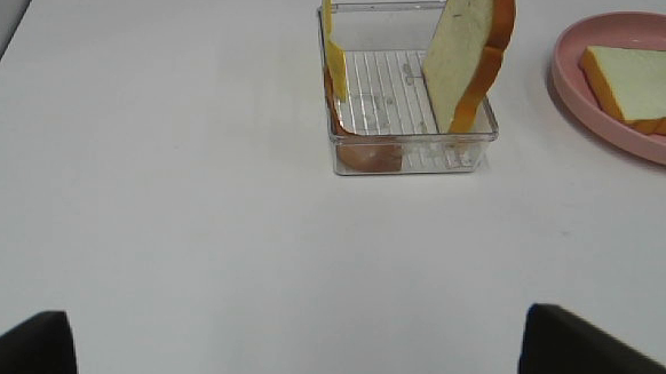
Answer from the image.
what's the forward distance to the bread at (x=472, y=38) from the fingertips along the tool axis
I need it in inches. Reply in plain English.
I'd say 14.2 inches.

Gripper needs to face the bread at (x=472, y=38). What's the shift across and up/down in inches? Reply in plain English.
That's 5.6 inches to the right and 1.3 inches up.

